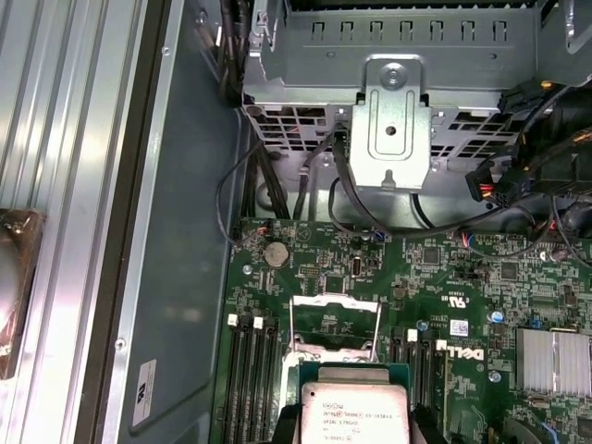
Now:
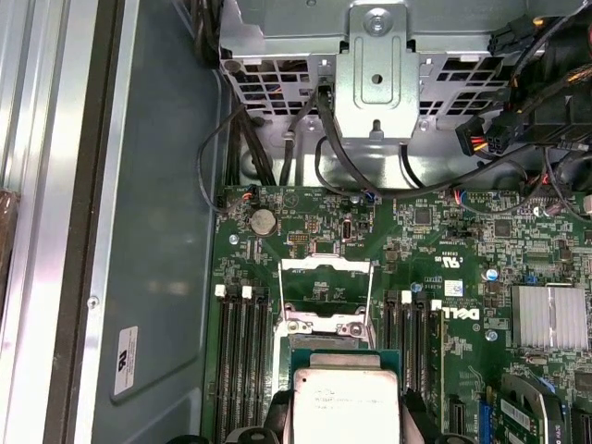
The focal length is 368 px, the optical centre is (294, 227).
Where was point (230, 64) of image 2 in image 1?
[252, 109]
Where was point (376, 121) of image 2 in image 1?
[389, 171]
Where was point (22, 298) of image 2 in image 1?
[43, 315]
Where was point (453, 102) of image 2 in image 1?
[464, 147]
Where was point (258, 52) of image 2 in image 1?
[279, 99]
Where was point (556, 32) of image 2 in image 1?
[563, 95]
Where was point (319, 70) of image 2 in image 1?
[336, 117]
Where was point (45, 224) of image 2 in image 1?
[68, 245]
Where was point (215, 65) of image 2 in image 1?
[237, 104]
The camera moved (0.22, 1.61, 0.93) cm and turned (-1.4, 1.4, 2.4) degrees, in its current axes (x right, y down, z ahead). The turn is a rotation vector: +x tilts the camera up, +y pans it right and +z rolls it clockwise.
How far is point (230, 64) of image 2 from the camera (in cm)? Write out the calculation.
Match in image 1: (252, 109)
Lens distortion: small
With the camera's turn undone = (252, 109) rotated by (1.4, -1.4, -2.4) degrees = (237, 101)
Disparity in y = 101 - 64 = 37 px
Pixels from centre = 101 - 227 = -126 px
Depth = (focal length * move down - pixels from centre * move ahead) / disparity = (368 * 1.61 - (-126) * 0.93) / 37 = (592.48 - (-117.18)) / 37 = 709.66 / 37 = 19.2 cm
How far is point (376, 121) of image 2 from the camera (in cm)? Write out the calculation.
Match in image 1: (389, 171)
Lens distortion: small
With the camera's turn undone = (389, 171) rotated by (1.4, -1.4, -2.4) degrees = (377, 158)
Disparity in y = 158 - 121 = 37 px
Pixels from centre = 158 - 227 = -69 px
Depth = (focal length * move down - pixels from centre * move ahead) / disparity = (368 * 1.61 - (-69) * 0.93) / 37 = (592.48 - (-64.17)) / 37 = 656.65 / 37 = 17.7 cm
